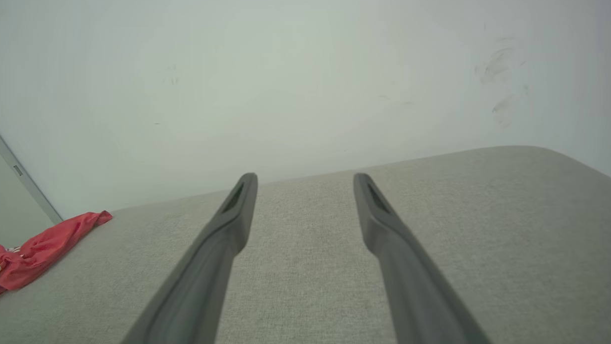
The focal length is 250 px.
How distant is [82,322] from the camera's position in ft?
0.943

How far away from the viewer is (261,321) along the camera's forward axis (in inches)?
9.41

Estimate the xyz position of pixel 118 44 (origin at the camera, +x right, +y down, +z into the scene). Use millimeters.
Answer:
(-468, -319, 580)

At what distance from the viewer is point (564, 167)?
0.344m

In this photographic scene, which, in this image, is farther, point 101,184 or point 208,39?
point 101,184

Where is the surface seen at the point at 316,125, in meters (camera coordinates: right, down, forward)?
(0.028, -0.119, 0.616)

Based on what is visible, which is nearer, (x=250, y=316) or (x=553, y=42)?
(x=250, y=316)

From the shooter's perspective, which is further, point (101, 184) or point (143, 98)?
point (101, 184)

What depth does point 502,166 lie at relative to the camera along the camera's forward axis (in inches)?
14.84

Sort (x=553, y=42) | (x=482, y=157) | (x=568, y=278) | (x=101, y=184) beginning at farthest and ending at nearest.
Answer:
(x=101, y=184) > (x=553, y=42) > (x=482, y=157) > (x=568, y=278)

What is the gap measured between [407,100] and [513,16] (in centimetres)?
25.5

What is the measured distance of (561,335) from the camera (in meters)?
0.173

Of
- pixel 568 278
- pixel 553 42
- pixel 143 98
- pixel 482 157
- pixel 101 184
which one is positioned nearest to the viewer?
pixel 568 278

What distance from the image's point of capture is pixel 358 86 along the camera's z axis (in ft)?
1.845

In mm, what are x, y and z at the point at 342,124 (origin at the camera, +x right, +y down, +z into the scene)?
(93, -119, 608)

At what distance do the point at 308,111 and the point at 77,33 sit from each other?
2.057 feet

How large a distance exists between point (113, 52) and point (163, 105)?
173 mm

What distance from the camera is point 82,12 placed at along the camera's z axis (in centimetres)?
55.4

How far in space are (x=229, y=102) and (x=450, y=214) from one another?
21.19 inches

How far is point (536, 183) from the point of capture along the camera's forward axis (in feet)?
1.053

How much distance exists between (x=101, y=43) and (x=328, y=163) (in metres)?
0.660

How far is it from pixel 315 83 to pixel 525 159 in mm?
426

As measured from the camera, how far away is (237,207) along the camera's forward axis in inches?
3.49
